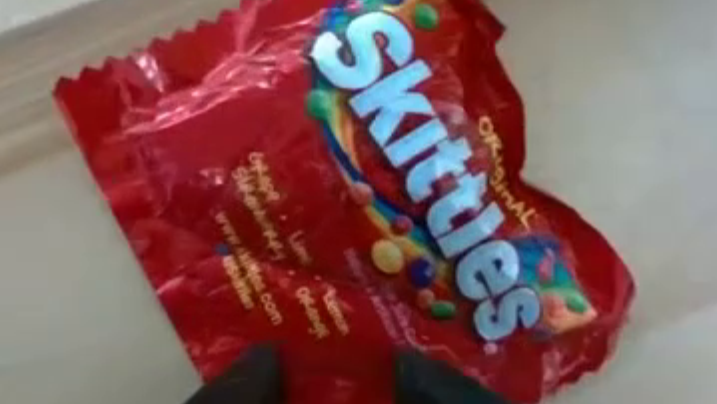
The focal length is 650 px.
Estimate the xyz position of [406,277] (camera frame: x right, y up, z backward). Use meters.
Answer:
(0.007, -0.011, -0.093)

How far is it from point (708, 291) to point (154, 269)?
87 mm

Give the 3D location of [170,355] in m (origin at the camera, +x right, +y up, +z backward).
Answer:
(-0.027, -0.022, -0.090)

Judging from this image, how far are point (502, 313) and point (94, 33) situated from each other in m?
0.073

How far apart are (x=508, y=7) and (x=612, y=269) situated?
43 millimetres

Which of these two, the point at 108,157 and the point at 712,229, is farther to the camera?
the point at 712,229

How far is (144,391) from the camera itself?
0.293 ft

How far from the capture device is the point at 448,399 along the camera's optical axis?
0.085 meters

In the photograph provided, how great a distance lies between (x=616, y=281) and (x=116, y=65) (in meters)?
0.080

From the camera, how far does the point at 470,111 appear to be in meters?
0.096

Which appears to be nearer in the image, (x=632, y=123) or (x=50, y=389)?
(x=50, y=389)

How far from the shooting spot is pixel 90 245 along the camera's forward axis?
0.292 ft

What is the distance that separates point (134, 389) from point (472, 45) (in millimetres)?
69

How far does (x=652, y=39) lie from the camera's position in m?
0.111

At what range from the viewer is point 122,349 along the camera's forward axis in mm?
89

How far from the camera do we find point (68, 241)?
88 millimetres

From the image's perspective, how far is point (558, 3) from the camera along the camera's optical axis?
0.356ft

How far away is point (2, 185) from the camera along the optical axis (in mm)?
90

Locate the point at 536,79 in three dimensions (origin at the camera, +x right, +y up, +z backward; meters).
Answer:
(0.027, 0.018, -0.105)

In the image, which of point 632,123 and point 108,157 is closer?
point 108,157
